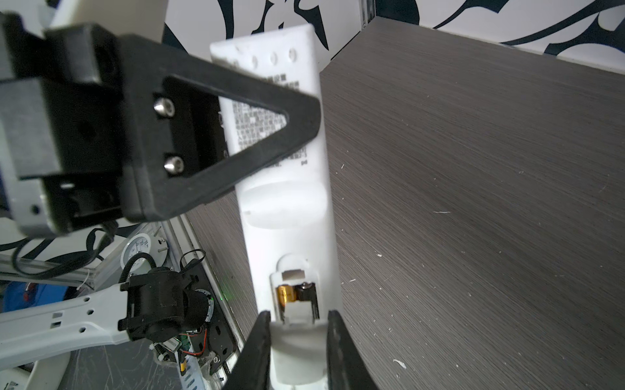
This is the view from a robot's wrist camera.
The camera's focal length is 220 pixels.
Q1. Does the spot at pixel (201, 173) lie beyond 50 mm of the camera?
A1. Yes.

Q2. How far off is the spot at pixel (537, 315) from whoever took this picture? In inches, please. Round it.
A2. 10 in.

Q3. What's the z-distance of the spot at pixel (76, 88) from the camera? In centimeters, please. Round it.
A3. 7 cm.

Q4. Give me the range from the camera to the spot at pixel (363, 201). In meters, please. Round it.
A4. 0.40 m.

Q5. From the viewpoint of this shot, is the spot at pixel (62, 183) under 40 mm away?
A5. No.

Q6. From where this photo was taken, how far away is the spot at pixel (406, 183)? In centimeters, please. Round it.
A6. 39 cm.

